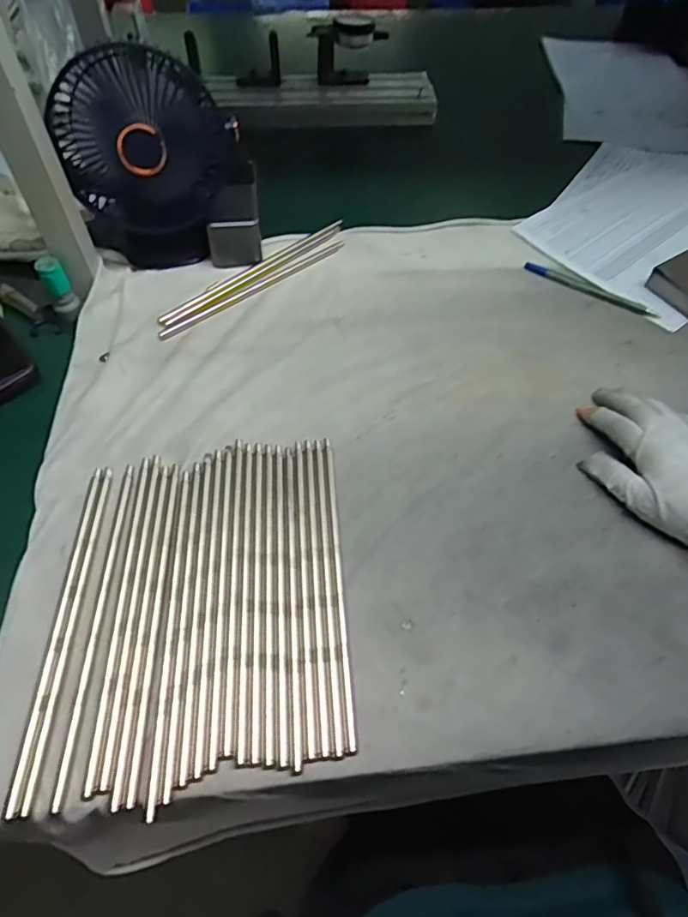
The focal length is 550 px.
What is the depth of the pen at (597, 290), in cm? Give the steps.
Edges: (524, 263), (653, 313)
True span across the view ≈ 13.9 cm
Span in the image = √((653 − 524)² + (313 − 263)²) = 138 px
Distance = focal length × true span / span in the image = 550 × 13.9 / 138 = 55.4 cm
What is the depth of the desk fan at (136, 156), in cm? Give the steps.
Edges: (97, 44), (205, 259)
True span across the view ≈ 22.4 cm
Span in the image = √((205 − 97)² + (259 − 44)²) = 241 px
Distance = focal length × true span / span in the image = 550 × 22.4 / 241 = 51.1 cm
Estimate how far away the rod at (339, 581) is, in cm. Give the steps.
Edges: (325, 441), (351, 755)
True span across the view ≈ 21.7 cm
Span in the image = √((351 − 325)² + (755 − 441)²) = 315 px
Distance = focal length × true span / span in the image = 550 × 21.7 / 315 = 37.9 cm
